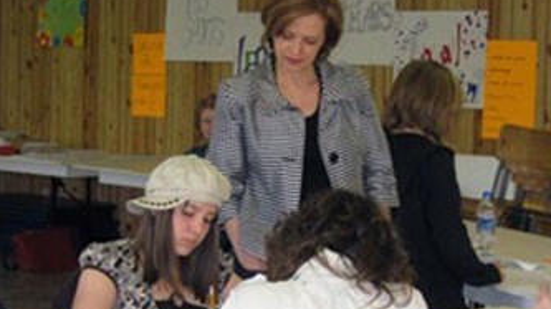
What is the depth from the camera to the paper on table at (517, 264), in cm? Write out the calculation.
Edge pixels: (496, 262), (538, 266)
Physical size parallel to the image plane ≈ 14.2 cm
Size in pixels = √((538 − 496)² + (266 − 262)²) = 42 px
Focal length ≈ 1590 px
Distance from the camera = focal length × physical size ÷ size in pixels = 1590 × 14.2 ÷ 42 = 537.6 cm
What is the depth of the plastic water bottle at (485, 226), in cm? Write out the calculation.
Edge pixels: (486, 190), (486, 255)
Physical size parallel to the image plane ≈ 23.4 cm
Size in pixels = 255 − 190 = 65 px
Distance from the camera = focal length × physical size ÷ size in pixels = 1590 × 23.4 ÷ 65 = 572.4 cm
